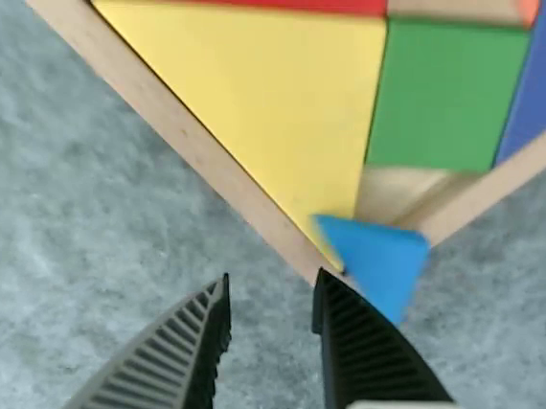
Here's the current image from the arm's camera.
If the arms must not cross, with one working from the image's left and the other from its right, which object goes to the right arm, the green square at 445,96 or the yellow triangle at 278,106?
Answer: the green square
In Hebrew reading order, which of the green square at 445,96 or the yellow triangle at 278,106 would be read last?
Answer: the yellow triangle
